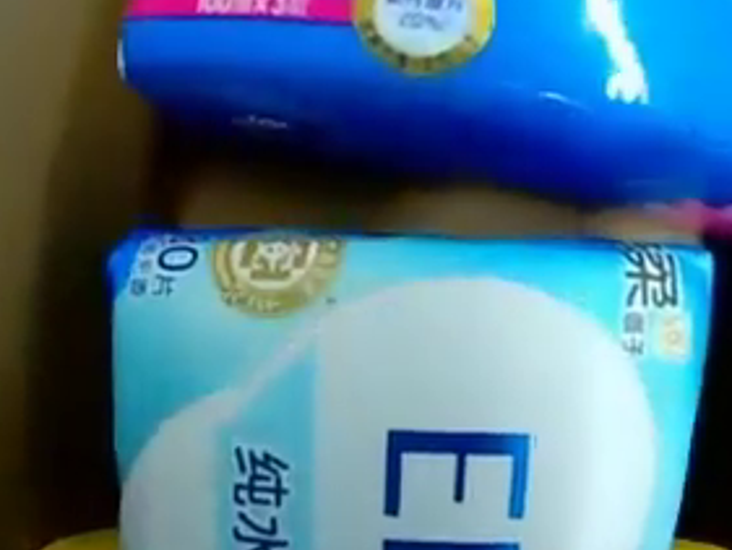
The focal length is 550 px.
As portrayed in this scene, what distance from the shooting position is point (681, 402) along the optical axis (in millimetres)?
65

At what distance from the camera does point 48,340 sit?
0.08m

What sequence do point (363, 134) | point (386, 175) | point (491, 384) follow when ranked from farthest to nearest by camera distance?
point (386, 175), point (363, 134), point (491, 384)

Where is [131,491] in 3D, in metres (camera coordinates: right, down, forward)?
(-0.034, 0.031, 0.070)

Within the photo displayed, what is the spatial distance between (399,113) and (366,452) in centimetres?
4.6

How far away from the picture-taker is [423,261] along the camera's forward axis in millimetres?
69

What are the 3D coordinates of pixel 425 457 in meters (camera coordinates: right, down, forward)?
(0.007, 0.022, 0.064)

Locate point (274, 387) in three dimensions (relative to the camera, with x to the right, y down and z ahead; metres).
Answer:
(-0.012, 0.014, 0.068)

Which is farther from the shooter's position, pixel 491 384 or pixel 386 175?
pixel 386 175

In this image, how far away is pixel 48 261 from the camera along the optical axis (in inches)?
3.18

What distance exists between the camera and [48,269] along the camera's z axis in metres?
0.08

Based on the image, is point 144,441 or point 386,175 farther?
point 386,175

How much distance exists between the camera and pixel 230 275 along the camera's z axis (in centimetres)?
7.2

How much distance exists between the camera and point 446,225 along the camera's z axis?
0.12 metres

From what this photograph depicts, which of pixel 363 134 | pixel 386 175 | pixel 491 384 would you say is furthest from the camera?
pixel 386 175

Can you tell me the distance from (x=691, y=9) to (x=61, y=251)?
0.352 ft

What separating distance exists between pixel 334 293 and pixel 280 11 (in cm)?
3.9

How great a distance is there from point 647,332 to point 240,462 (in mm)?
56

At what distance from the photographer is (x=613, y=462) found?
0.06 meters

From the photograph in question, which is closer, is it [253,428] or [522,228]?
[253,428]

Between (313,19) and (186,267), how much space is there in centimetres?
3.8

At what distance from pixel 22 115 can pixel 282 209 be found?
64mm

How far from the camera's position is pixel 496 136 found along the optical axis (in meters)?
0.08
